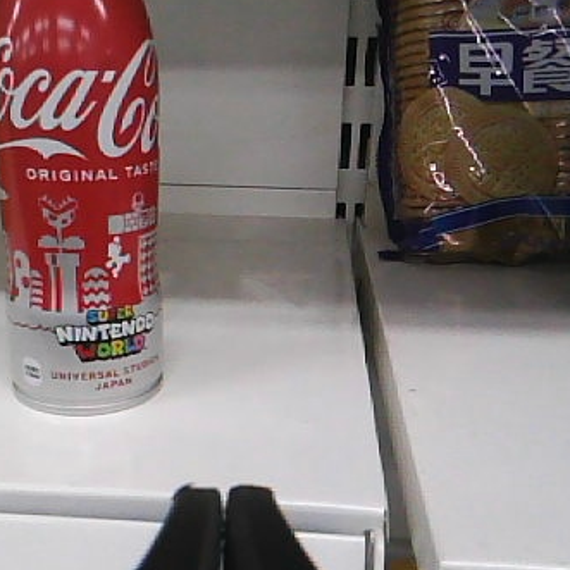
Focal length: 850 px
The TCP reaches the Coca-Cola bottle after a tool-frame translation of 41mm left, 48mm up and 147mm forward.
